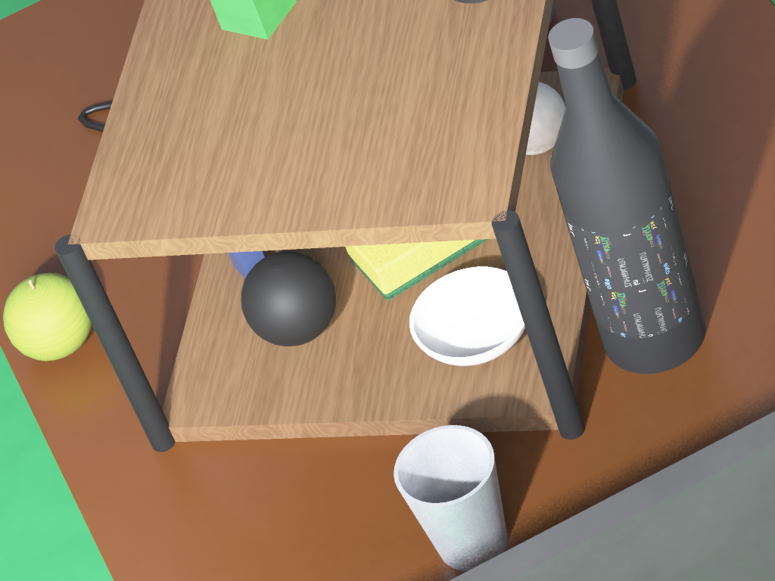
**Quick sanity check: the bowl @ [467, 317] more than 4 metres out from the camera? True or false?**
false

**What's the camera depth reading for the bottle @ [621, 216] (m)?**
1.93 metres

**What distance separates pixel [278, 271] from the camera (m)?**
2.09 metres

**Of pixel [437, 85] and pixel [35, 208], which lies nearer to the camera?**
pixel [437, 85]

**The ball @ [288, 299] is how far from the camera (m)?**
2.08 metres

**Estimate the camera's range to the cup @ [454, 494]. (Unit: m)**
1.98 metres

